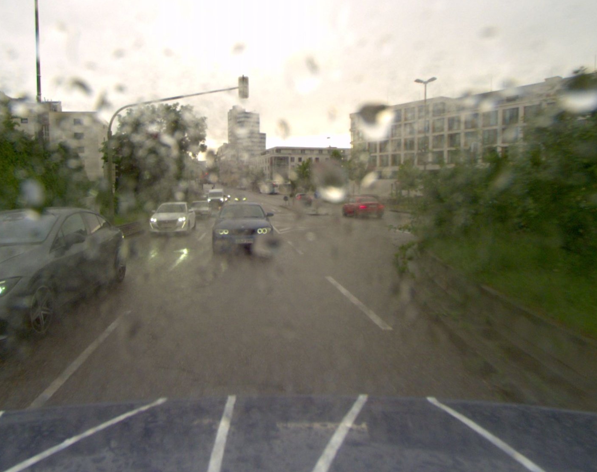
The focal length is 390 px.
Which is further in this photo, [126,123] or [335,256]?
[126,123]

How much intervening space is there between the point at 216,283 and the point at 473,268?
4.27 meters

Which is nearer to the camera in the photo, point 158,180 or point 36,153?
point 36,153

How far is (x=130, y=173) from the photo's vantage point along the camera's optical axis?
34217mm

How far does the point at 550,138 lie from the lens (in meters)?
4.60

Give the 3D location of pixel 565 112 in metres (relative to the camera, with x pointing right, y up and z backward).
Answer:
(2.75, 1.34, -4.59)

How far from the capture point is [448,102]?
83.2m

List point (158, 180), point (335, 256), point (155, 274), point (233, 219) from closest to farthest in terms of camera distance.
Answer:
point (155, 274) < point (335, 256) < point (233, 219) < point (158, 180)

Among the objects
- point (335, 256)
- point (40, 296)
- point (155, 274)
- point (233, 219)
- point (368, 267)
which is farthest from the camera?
point (233, 219)

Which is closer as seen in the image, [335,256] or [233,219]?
[335,256]

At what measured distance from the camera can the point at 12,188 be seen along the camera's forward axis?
9.67 m

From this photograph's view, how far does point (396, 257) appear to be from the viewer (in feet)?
33.4

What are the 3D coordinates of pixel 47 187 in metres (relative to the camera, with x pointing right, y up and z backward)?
(-8.99, 1.66, -12.33)

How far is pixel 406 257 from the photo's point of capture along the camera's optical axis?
30.2 feet

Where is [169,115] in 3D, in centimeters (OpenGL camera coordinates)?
(-1090, 993, -3003)

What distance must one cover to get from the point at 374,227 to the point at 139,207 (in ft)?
53.6

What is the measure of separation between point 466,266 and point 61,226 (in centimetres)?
548

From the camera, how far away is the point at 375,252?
1160 centimetres

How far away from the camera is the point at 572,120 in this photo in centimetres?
439

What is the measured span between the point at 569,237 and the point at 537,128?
1222 mm

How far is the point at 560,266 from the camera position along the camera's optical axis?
5030 millimetres

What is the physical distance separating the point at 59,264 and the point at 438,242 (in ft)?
22.4

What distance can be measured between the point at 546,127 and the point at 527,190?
0.68 meters
